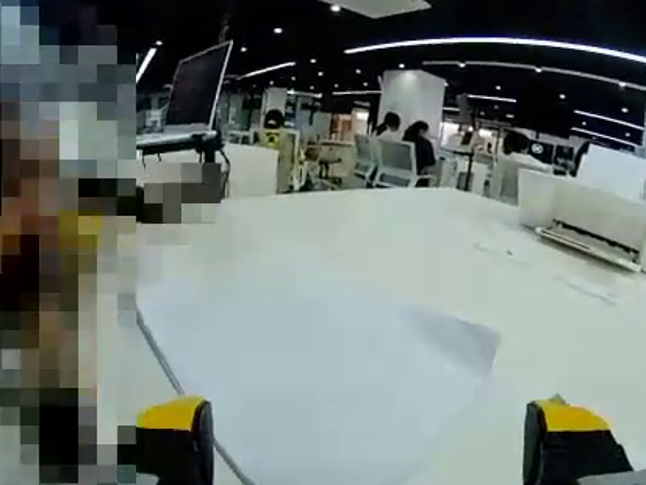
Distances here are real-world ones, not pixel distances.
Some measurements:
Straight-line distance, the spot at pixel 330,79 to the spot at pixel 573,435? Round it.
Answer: ~574 cm
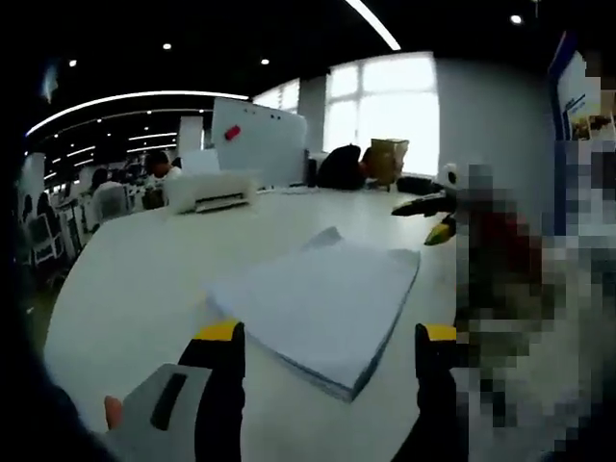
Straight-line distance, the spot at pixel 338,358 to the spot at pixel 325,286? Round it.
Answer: ~12 cm
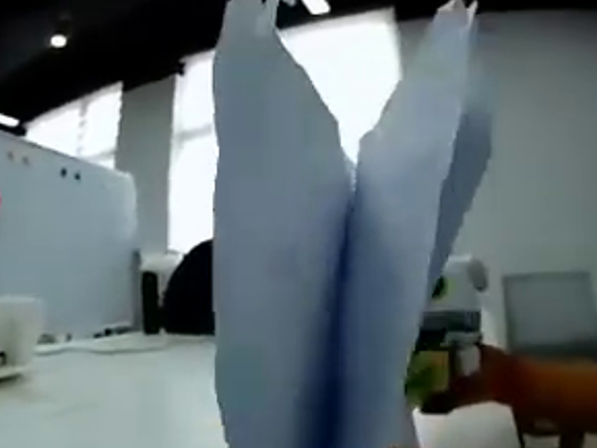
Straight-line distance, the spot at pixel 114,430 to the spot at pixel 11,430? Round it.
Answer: ~14 cm
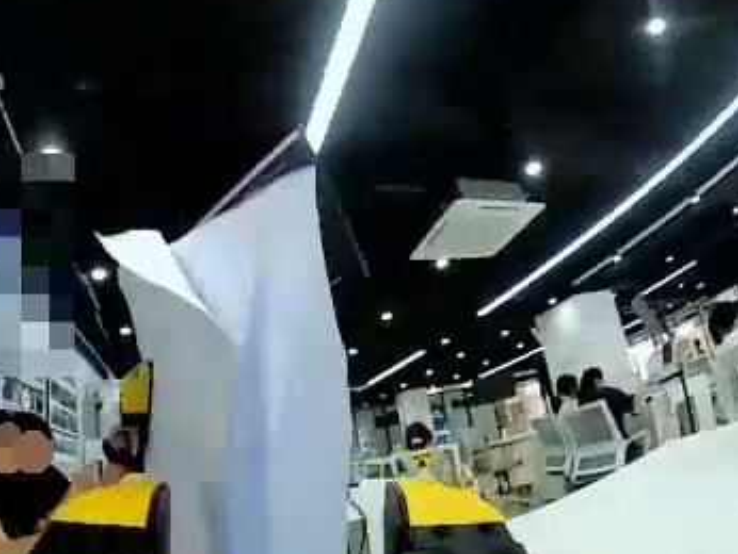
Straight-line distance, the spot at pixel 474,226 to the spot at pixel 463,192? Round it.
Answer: ~42 cm
